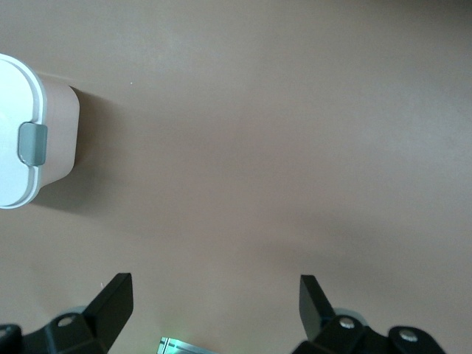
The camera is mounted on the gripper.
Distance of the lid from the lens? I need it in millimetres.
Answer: approx. 422 mm
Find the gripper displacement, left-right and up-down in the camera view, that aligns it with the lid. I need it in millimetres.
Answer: 306 mm left, then 100 mm up
